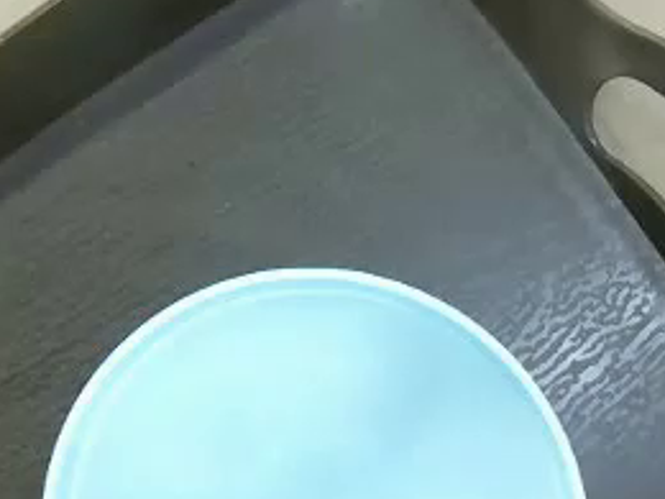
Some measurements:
1. What's the difference between how far the point at 113,300 is and how far the point at 379,423 is from the camera?
1. 86mm
2. 122mm
3. 174mm
4. 61mm
4. 61mm
2. What's the range from the camera to the dark brown plastic tray at 331,78?
1. 256mm
2. 412mm
1. 256mm
3. Of the two, the point at 556,497 and the point at 126,16, which is closest to the camera?
1. the point at 126,16
2. the point at 556,497
2. the point at 556,497
4. Using depth, how far is the point at 556,497 from the dark brown plastic tray at 331,78?
1. 133mm
2. 241mm
1. 133mm
5. Please tell me the depth of the point at 95,226 as seen from the camera.
1. 116mm
2. 254mm
3. 24mm
4. 53mm
2. 254mm
6. What's the z-distance of the point at 543,346 from the camera?
1. 236mm
2. 516mm
1. 236mm
7. The point at 581,226 — depth?
1. 793mm
2. 241mm
3. 1436mm
4. 437mm
2. 241mm
